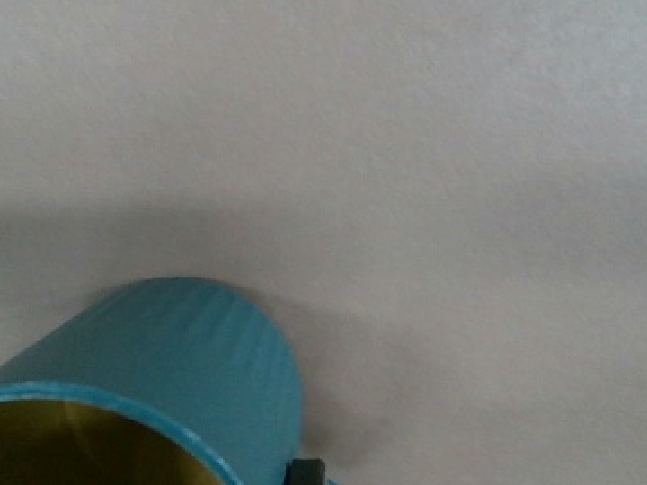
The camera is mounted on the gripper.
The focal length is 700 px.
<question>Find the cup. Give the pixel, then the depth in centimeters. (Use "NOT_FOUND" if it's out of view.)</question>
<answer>column 137, row 403, 12.2 cm</answer>
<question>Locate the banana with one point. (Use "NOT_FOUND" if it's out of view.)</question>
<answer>NOT_FOUND</answer>
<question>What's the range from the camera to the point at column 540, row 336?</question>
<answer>Approximately 21.0 cm</answer>
